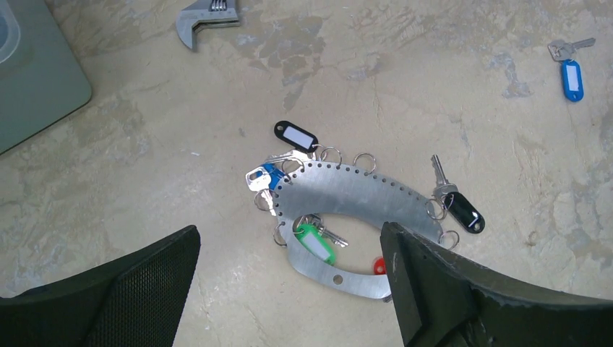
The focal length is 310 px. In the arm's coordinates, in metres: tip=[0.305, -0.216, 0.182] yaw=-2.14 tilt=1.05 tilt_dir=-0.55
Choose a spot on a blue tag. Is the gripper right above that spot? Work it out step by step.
Blue tag: at (571, 70)
Spot straight below the gripper: (306, 234)
Error right in the picture ≈ 0.286 m
Error up in the picture ≈ 0.174 m
Picture right, in the arm's axes = (cos(yaw), sin(yaw)) = (cos(-2.14), sin(-2.14)) = (-0.539, -0.842)
Picture up, in the arm's axes = (-sin(yaw), cos(yaw)) = (0.842, -0.539)
Move = error right · picture right + error up · picture up = 0.286 · (-0.539, -0.842) + 0.174 · (0.842, -0.539) = (-0.008, -0.335) m
New position = tip + move = (0.305, -0.216) + (-0.008, -0.335) = (0.297, -0.551) m
Distance to move = √((-0.008)² + (-0.335)²) = 0.335 m
Lined up (within 0.02 m)? 0.335 ≥ 0.02, so no
